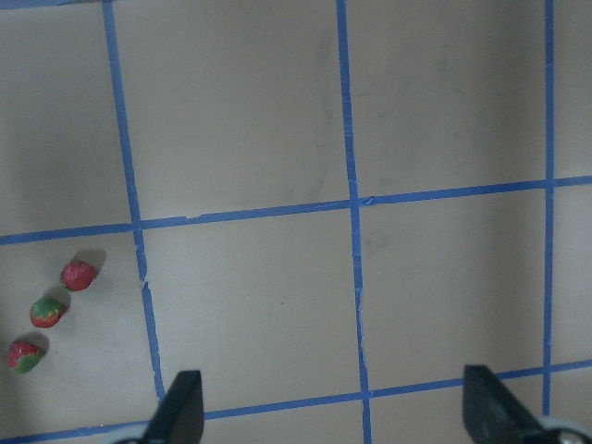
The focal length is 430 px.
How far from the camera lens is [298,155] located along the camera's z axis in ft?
1.551

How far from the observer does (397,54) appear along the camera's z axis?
1.524ft

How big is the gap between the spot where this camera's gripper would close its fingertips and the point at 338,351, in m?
0.368

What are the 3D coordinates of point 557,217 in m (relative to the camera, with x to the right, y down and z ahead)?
(0.311, -0.007, 0.512)

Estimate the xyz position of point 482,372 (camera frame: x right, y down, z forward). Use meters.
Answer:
(0.059, 0.048, 0.137)

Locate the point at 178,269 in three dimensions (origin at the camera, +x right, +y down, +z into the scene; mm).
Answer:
(-132, 51, 481)

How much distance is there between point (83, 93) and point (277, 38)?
0.687 feet

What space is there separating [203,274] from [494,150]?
361 millimetres

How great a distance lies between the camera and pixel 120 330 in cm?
48.6

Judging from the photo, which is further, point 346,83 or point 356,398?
point 356,398

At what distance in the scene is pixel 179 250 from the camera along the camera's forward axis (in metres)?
0.477

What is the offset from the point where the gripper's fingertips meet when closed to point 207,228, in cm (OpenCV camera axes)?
(-11.1, -5.2, 31.6)

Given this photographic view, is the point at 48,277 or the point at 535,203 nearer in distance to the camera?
the point at 48,277

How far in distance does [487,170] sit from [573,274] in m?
0.175

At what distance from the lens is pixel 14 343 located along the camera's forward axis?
1.531ft

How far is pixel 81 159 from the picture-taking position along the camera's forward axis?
0.453 meters

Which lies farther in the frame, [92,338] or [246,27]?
[92,338]

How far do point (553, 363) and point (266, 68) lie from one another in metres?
0.502

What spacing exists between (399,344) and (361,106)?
0.284 metres

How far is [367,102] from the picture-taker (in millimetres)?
470

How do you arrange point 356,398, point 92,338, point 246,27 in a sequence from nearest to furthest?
1. point 246,27
2. point 92,338
3. point 356,398

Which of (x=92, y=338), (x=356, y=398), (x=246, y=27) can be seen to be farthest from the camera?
(x=356, y=398)

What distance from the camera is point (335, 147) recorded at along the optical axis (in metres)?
0.475

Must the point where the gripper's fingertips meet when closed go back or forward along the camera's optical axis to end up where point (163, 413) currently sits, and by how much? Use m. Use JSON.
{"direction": "back", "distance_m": 0.043}

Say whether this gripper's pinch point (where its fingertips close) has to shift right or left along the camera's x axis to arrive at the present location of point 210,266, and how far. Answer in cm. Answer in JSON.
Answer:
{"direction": "left", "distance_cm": 11.0}

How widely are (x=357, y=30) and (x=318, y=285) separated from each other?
0.283m

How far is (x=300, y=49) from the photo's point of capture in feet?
1.492
